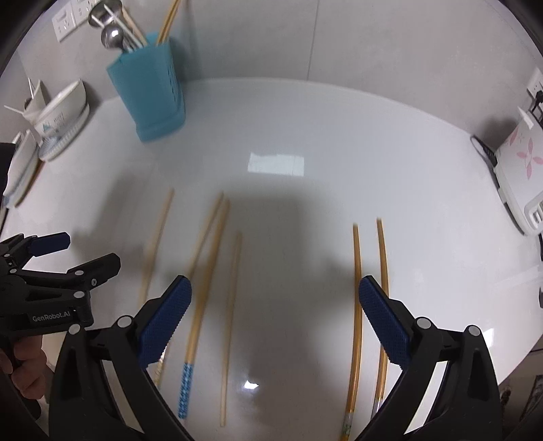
the spot at x=163, y=142 camera range ... 24.2 centimeters
the spot at x=436, y=293 z-depth ... 17.0 centimeters
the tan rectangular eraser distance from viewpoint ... tan rectangular eraser not visible
